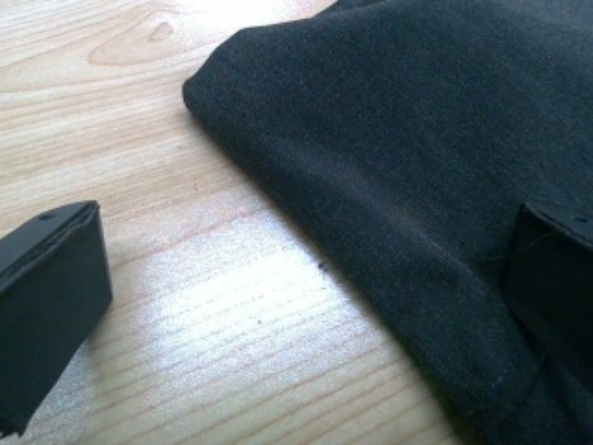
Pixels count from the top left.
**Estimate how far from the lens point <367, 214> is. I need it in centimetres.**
9.2 centimetres

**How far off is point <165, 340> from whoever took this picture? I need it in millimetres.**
92 millimetres

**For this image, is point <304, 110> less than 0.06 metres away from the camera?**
No

